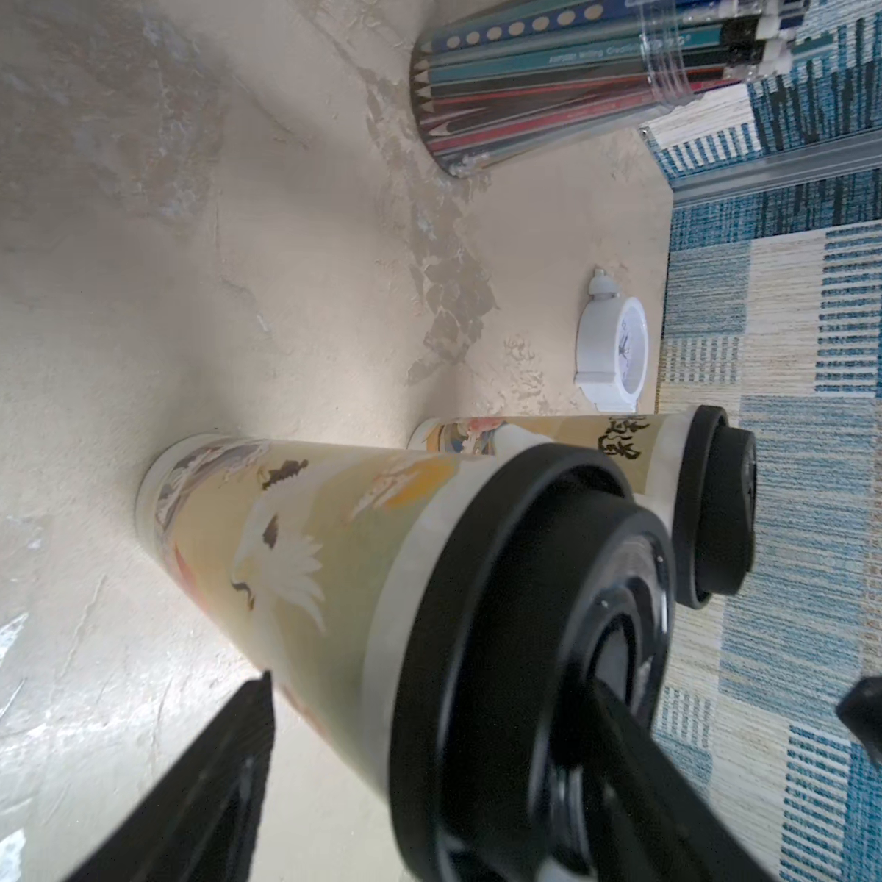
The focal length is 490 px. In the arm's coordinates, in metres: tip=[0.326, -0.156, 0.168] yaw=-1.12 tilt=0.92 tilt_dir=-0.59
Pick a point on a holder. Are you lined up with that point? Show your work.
Holder: pixel (546, 84)
Where the gripper would land, going straight down: (169, 568)
Gap right in the image ≈ 0.178 m
Gap up in the image ≈ 0.213 m
Image right, in the arm's axes = (cos(yaw), sin(yaw)) = (cos(-1.12), sin(-1.12)) = (0.436, -0.900)
Image up, in the arm's axes = (-sin(yaw), cos(yaw)) = (0.900, 0.436)
Move = gap right × image right + gap up × image up = 0.178 × (0.436, -0.900) + 0.213 × (0.900, 0.436) = (0.269, -0.067) m
New position = tip + move = (0.326, -0.156) + (0.269, -0.067) = (0.595, -0.223) m
Distance to move = √(0.269² + (-0.067)²) = 0.277 m
Lined up (within 0.02 m)? 0.277 ≥ 0.02, so no
